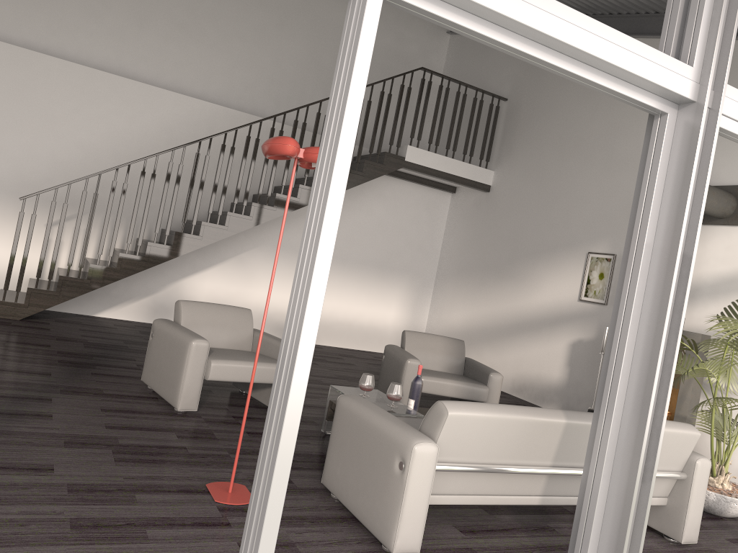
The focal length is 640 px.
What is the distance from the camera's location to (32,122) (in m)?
7.55

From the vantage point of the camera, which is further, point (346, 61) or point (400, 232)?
point (400, 232)

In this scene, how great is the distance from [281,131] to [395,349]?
332 centimetres

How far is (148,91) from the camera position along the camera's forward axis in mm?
8103

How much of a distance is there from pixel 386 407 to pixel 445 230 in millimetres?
6230

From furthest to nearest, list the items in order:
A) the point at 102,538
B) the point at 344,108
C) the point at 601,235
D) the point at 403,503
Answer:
the point at 601,235
the point at 403,503
the point at 102,538
the point at 344,108

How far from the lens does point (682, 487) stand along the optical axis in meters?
3.73

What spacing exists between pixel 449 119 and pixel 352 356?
4421mm

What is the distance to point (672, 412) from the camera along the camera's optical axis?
5.83m

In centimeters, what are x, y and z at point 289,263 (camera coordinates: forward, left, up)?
(911, 114, -16)

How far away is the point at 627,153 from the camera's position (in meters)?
7.26

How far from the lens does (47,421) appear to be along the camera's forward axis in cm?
374

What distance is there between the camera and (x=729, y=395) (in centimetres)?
572

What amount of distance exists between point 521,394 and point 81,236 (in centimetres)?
581

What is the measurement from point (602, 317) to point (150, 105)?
6.07 m

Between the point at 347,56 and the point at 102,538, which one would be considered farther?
the point at 102,538

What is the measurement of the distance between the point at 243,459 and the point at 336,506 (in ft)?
2.38

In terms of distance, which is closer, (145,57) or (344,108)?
(344,108)

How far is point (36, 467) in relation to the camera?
120 inches

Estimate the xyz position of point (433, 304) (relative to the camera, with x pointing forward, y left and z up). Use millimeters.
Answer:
(10140, -1024, -844)

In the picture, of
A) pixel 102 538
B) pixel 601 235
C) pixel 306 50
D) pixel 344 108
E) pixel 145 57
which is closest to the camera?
pixel 344 108

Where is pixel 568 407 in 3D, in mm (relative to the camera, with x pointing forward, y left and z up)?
(7324, -2293, -1784)

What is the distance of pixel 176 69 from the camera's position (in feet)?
30.2
